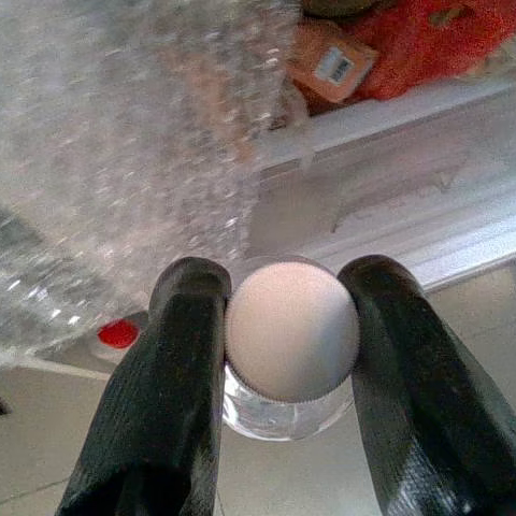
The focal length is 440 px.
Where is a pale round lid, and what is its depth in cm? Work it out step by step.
Pixel: (290, 316)
Endpoints: (291, 261), (291, 401)
Apparent size = 401 − 261 = 140 px
Actual size ≈ 2.7 cm
Depth = focal length × actual size ÷ apparent size = 440 × 2.7 ÷ 140 = 8.5 cm
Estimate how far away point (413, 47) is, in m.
0.357
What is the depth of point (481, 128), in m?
0.495
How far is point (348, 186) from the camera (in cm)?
51.2
